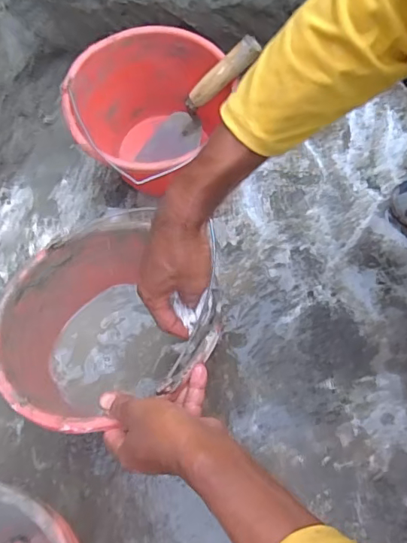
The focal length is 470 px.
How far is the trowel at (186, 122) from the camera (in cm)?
72.5
